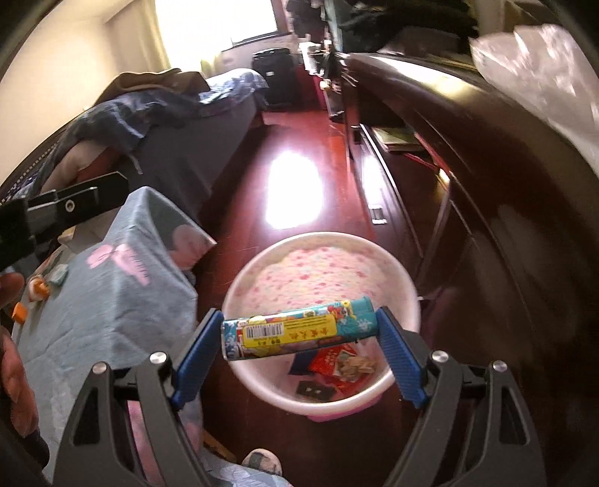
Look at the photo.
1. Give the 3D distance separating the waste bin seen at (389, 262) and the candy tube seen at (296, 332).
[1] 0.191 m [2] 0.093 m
[1]
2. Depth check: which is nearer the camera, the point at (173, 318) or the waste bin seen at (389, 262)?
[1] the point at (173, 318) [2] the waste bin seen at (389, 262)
[2]
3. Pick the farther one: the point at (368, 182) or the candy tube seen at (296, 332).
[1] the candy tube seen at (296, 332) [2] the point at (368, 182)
[2]
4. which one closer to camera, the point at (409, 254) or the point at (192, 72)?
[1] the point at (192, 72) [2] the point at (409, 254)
[2]
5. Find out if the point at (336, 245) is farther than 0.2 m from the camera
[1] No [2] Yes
[2]
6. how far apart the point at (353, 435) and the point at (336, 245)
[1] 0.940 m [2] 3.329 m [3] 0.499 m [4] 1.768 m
[3]
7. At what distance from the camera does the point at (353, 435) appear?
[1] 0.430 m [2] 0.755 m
[1]
